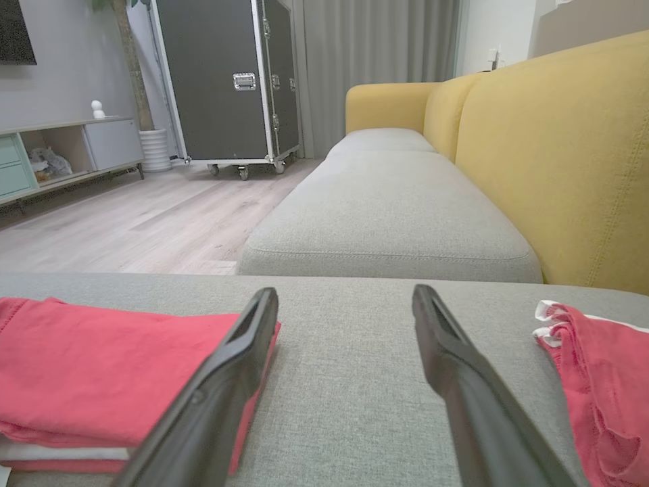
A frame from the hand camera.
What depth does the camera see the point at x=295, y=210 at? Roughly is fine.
Approximately 73 cm.

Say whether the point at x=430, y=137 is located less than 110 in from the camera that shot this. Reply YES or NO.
YES

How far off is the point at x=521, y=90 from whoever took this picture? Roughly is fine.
I'd estimate 79 cm.

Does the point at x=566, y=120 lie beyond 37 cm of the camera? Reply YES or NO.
YES

